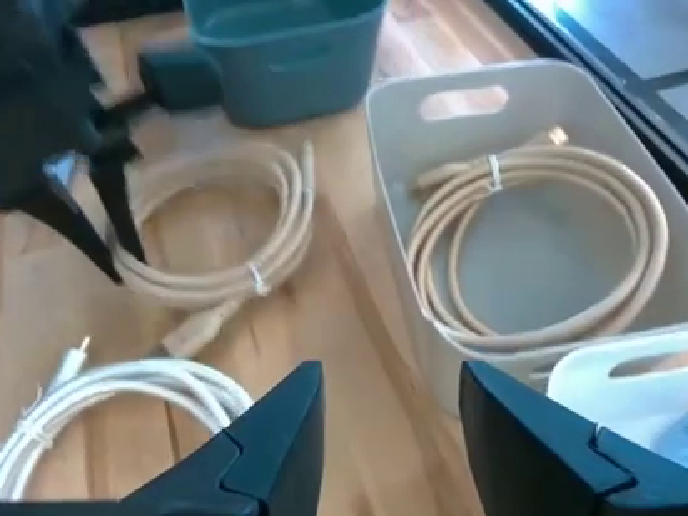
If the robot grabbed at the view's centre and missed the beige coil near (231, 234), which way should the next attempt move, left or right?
left
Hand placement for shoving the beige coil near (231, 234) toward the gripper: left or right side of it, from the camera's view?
left
